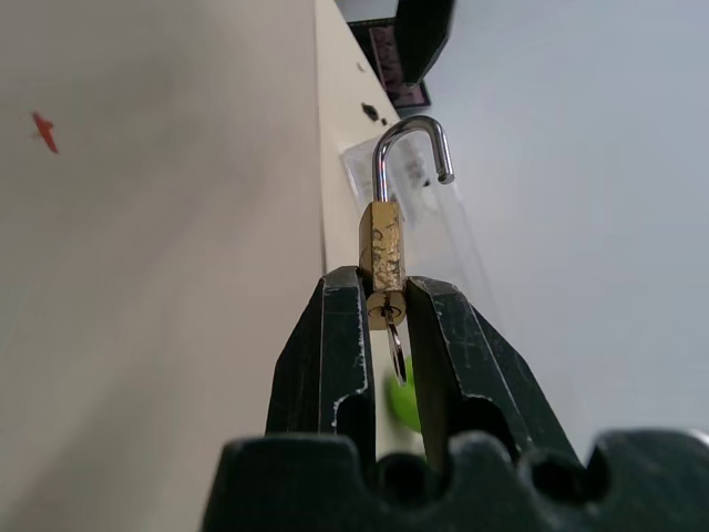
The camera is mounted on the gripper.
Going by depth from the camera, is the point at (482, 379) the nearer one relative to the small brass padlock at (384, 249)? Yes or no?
Yes
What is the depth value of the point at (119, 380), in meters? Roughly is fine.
0.14 meters
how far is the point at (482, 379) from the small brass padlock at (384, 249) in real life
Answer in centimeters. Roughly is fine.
5 centimeters
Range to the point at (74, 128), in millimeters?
157 millimeters
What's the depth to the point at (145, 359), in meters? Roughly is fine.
0.15 meters
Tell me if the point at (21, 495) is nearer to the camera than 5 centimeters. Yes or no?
No
